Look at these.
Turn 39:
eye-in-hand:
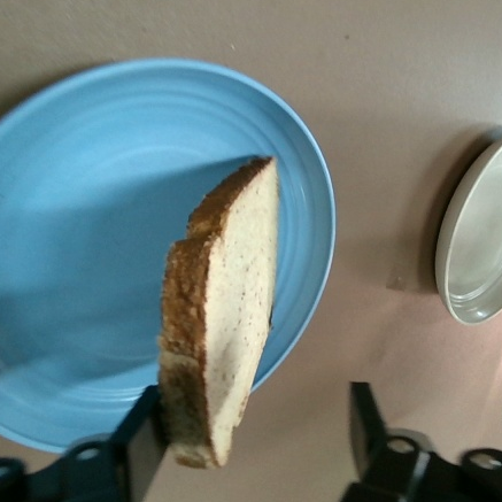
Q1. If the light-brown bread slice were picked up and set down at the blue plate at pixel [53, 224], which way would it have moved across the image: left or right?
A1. left

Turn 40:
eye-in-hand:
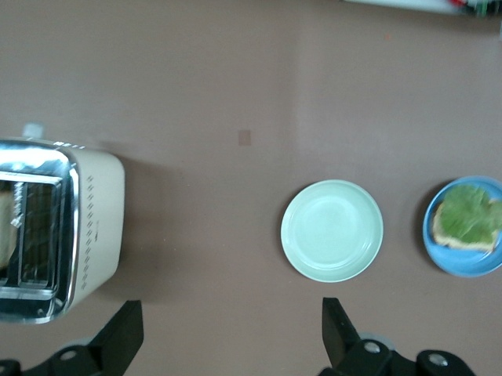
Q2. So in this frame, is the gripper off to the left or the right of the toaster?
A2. right

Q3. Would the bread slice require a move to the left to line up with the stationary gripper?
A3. no

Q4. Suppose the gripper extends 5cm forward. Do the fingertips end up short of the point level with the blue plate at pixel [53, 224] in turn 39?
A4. no

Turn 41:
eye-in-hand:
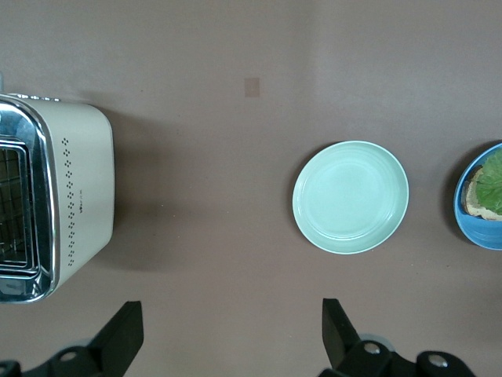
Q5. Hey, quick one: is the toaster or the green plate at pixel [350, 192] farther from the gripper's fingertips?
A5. green plate

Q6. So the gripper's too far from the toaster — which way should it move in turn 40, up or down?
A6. up

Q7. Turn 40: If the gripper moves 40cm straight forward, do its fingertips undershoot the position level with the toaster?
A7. no

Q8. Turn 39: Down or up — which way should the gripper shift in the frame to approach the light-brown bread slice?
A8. up

